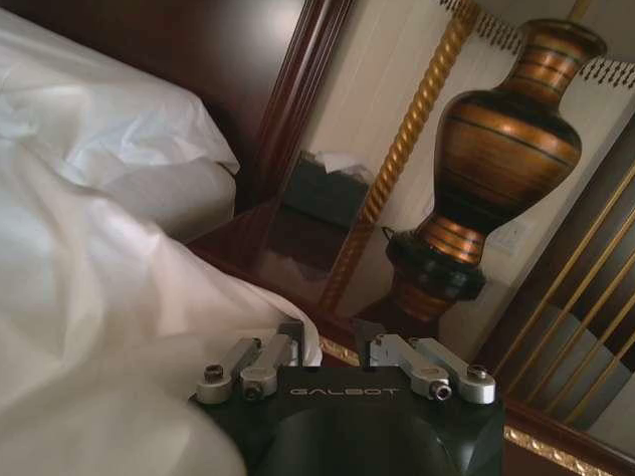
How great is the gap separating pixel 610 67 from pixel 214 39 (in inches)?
29.87

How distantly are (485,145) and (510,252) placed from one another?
409mm

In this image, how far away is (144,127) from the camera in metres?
0.577

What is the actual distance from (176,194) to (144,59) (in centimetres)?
45.3

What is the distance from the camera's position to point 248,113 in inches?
33.29

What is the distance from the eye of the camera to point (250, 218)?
542 mm

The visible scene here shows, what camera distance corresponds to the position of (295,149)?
34.63 inches

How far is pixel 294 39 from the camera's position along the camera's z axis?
767 mm

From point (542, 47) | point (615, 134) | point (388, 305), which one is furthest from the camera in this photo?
point (615, 134)

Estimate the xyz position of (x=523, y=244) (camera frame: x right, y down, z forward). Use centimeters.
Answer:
(43.8, 1.4, 83.6)

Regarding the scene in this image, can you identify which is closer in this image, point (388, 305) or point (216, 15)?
point (388, 305)

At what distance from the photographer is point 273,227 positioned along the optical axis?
0.545 meters

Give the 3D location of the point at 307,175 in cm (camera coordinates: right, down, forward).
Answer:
(-1.5, -9.7, 61.3)

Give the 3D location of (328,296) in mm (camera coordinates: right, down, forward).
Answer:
(11, 64, 428)

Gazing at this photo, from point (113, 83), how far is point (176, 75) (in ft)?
1.197

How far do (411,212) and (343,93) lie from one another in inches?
11.99

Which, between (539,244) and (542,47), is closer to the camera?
(542,47)

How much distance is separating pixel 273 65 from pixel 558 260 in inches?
27.71

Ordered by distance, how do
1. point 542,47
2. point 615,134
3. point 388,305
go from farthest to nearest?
point 615,134 > point 542,47 > point 388,305

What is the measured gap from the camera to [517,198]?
1.799 feet

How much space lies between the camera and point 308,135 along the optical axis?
3.007 ft

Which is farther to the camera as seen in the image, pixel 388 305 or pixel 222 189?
pixel 222 189

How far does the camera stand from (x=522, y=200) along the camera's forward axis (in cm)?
55.3
